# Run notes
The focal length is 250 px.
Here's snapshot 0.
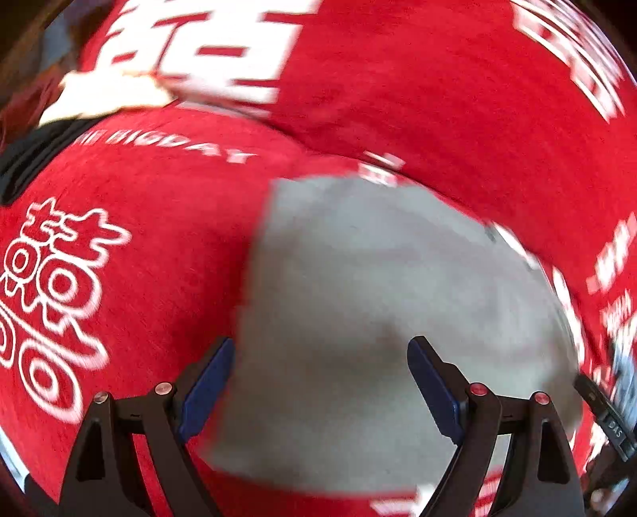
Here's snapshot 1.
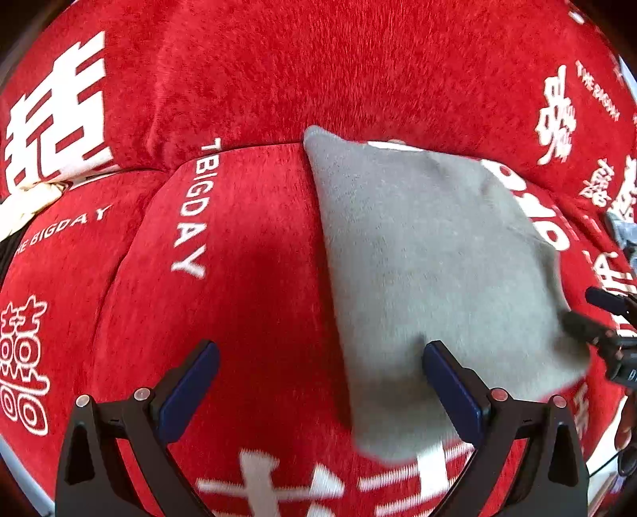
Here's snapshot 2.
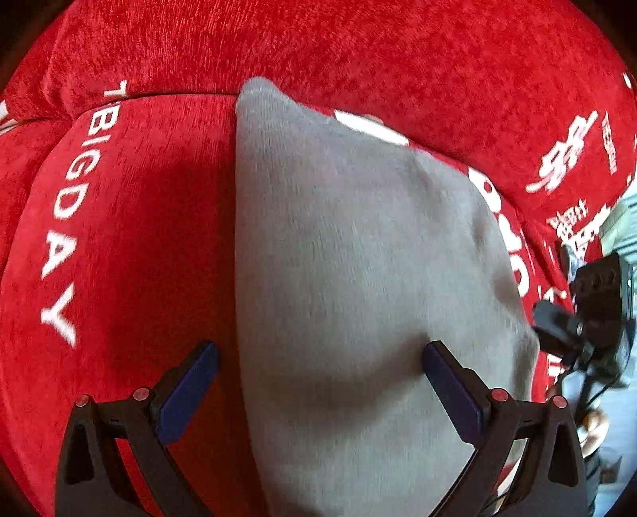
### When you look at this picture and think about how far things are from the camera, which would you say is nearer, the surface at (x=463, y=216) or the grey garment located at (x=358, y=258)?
The grey garment located at (x=358, y=258)

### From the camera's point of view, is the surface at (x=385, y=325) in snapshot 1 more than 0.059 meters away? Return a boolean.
True

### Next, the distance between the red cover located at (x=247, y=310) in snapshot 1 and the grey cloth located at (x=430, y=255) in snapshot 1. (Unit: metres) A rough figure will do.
0.13 meters

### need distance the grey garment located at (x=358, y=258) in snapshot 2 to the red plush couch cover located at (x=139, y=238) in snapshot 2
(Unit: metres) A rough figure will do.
0.12 meters

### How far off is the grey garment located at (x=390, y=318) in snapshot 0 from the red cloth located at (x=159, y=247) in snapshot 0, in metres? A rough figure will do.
0.20 meters

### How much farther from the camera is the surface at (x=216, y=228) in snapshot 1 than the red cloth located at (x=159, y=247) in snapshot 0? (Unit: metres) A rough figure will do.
0.04 meters

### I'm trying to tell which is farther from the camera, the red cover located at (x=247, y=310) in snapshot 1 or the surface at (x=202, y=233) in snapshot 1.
The surface at (x=202, y=233) in snapshot 1

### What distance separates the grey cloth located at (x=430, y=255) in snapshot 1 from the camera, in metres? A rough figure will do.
0.14 meters

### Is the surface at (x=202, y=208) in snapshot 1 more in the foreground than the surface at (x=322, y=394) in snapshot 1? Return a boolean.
False

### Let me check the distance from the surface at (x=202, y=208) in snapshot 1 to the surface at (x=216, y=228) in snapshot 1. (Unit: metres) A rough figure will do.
0.04 meters

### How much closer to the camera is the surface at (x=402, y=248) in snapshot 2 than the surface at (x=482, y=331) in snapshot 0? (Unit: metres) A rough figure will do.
0.09 meters

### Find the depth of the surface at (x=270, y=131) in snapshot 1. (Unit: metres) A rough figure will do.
0.27 meters

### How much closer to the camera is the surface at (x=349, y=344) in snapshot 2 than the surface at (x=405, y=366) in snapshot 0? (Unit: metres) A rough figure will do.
0.08 meters

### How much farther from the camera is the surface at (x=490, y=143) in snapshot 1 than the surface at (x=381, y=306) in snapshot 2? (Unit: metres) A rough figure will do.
0.16 meters

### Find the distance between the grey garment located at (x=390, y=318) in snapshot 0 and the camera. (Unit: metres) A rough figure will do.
0.19 meters

